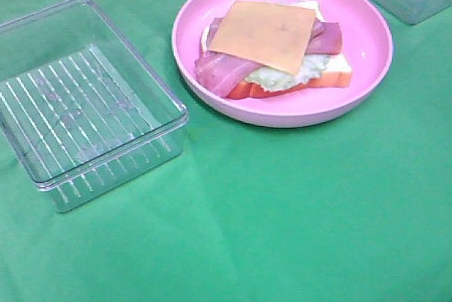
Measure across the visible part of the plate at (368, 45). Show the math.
Actual span ≈ 19.9 cm
Edge pixels: (176, 61), (390, 61)
Apparent span = 390 − 176 = 214 px
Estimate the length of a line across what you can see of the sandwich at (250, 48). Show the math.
Actual span ≈ 13.4 cm
Edge pixels: (200, 52), (341, 43)
Apparent span = √((341 − 200)² + (52 − 43)²) = 141 px
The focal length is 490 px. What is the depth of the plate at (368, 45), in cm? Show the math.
Distance = focal length × actual span / apparent span = 490 × 19.9 / 214 = 45.6 cm
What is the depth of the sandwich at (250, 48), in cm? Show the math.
Distance = focal length × actual span / apparent span = 490 × 13.4 / 141 = 46.6 cm
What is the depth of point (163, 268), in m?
0.384
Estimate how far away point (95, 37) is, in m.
0.507
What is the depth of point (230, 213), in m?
0.410
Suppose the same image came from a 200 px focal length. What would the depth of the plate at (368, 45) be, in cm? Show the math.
Distance = focal length × actual span / apparent span = 200 × 19.9 / 214 = 18.6 cm
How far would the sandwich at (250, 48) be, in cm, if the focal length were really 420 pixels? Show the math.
Distance = focal length × actual span / apparent span = 420 × 13.4 / 141 = 39.9 cm
